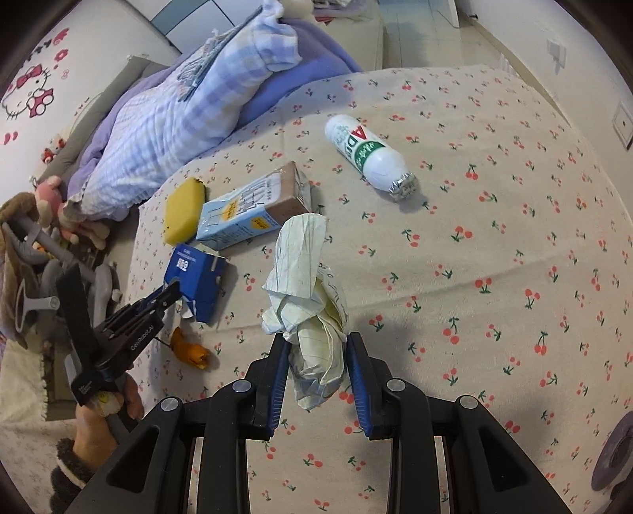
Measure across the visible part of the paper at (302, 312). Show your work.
Physical size ≈ 4.3 cm
Edges: (262, 322), (346, 302)
Size in pixels = √((346 - 262)² + (322 - 302)²) = 86 px
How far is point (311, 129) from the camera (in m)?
0.260
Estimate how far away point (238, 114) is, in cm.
29.4
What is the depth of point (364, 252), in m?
0.191
